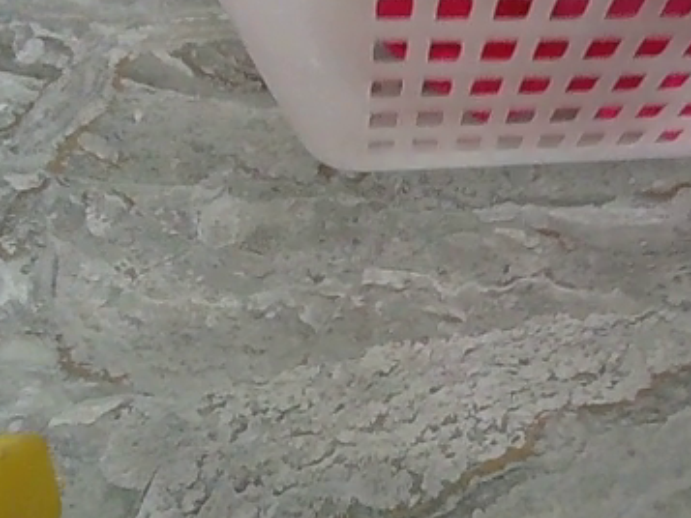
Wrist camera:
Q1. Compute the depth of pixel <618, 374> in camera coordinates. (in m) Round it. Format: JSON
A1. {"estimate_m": 0.17}

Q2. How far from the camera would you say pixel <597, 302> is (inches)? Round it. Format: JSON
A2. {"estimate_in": 7}

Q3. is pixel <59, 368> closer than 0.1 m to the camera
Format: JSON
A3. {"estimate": false}

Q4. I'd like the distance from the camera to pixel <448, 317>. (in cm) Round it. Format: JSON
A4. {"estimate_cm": 18}

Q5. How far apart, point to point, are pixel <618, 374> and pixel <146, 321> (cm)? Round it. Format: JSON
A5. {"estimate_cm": 11}

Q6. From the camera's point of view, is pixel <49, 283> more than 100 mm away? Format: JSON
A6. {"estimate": true}

